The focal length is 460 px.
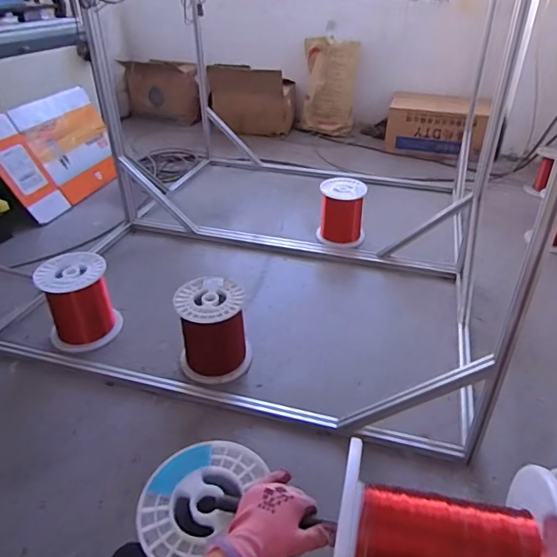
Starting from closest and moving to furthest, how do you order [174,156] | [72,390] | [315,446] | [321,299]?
[315,446]
[72,390]
[321,299]
[174,156]

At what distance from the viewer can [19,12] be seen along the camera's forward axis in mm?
2145

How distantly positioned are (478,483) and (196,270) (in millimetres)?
1157

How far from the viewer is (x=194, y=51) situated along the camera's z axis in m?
2.28

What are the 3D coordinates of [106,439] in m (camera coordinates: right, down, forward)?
(-0.425, 0.396, 1.197)

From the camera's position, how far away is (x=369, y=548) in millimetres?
519

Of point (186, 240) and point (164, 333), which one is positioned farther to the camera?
point (186, 240)

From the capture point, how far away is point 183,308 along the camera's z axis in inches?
49.83

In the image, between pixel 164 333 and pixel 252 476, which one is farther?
pixel 164 333

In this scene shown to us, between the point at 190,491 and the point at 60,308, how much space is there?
3.176ft

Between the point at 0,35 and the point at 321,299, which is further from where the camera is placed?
the point at 0,35

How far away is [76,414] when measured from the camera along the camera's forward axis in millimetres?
1256

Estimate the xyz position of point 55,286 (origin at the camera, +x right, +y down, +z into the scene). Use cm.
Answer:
(-63.3, 2.1, 135.4)

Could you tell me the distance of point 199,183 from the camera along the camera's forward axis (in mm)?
2400

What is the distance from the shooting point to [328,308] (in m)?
1.66

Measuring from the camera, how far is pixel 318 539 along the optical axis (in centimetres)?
54.0

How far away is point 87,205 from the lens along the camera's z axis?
2106mm

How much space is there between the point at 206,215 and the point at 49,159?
2.601ft

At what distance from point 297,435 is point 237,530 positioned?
643 millimetres

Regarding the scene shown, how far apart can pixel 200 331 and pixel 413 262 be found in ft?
2.88

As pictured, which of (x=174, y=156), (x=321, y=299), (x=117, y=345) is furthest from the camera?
(x=174, y=156)

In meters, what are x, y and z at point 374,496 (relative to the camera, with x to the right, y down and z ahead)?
(0.112, 0.252, 0.544)

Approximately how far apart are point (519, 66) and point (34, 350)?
2.53 m
